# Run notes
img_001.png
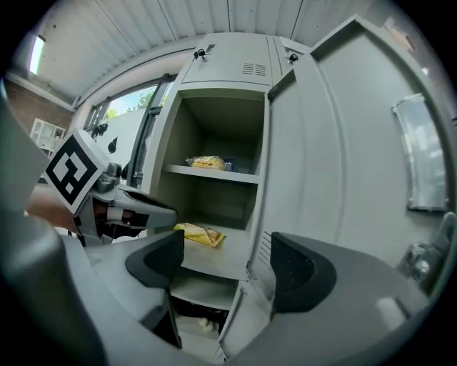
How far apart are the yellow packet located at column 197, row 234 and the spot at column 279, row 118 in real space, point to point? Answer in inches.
~13.5 inches
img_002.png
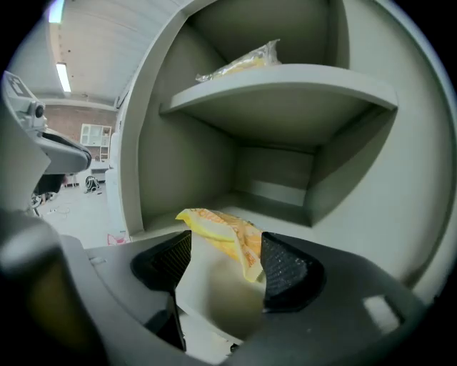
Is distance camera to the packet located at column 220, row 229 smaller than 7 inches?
yes
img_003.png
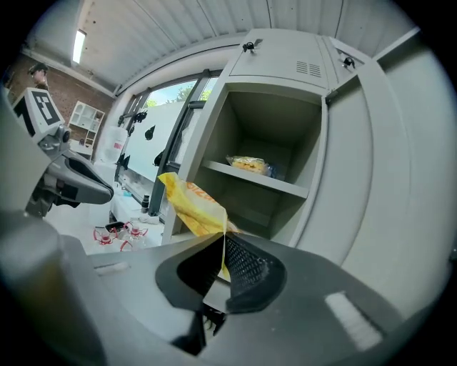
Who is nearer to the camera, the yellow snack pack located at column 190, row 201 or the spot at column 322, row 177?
The yellow snack pack located at column 190, row 201 is nearer.
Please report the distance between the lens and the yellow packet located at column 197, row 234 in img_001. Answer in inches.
10.9 inches, roughly.
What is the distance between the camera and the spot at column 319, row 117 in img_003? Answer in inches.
About 8.1 inches.
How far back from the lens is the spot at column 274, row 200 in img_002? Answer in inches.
I'd estimate 15.3 inches.
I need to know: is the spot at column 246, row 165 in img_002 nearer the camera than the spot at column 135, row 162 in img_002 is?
no
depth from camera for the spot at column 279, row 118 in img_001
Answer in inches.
Somewhere near 7.3 inches.
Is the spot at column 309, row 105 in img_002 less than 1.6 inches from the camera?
no
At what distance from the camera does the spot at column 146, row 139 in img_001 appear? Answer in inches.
Roughly 40.4 inches from the viewpoint.
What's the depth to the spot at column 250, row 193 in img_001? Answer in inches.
Its depth is about 18.2 inches.
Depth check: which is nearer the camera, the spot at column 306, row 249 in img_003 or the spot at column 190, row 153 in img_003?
Going with the spot at column 306, row 249 in img_003.
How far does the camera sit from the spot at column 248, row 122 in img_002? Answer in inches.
About 7.2 inches.
